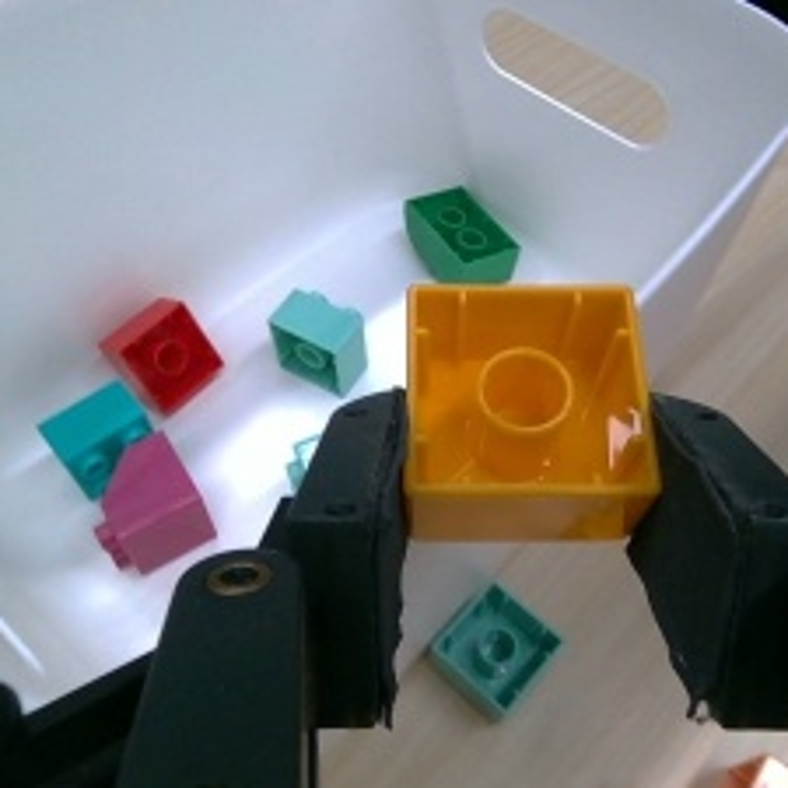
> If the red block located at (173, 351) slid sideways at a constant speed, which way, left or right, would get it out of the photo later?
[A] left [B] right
[B]
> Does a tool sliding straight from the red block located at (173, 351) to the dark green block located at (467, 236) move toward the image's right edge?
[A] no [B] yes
[B]
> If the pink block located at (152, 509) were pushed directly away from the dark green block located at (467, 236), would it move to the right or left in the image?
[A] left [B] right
[A]
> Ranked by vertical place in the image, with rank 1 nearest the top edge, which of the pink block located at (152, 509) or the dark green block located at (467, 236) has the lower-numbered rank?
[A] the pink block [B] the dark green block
[B]
